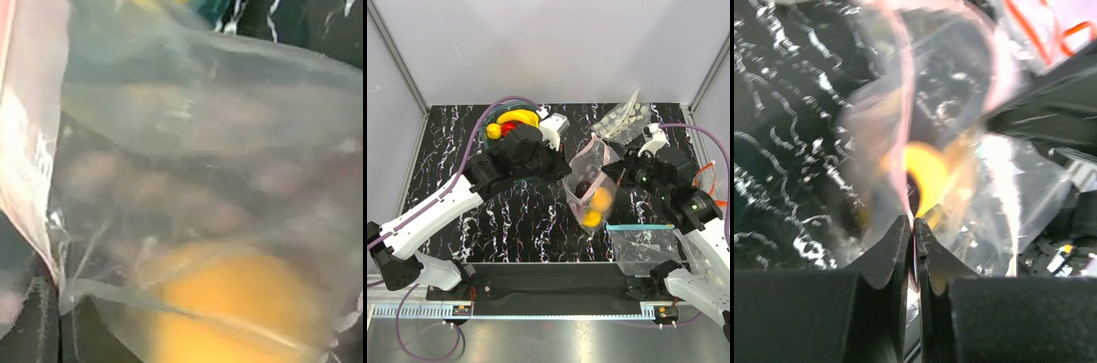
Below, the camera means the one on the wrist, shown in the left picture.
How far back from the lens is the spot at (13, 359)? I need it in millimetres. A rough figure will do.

92 millimeters.

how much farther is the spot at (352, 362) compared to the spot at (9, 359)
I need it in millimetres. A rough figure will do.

295 millimeters.

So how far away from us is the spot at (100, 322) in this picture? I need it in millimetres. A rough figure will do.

112 millimeters.

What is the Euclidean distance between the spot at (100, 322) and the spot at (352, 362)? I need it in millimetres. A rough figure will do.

307 millimeters.

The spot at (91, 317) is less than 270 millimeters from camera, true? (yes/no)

Yes.

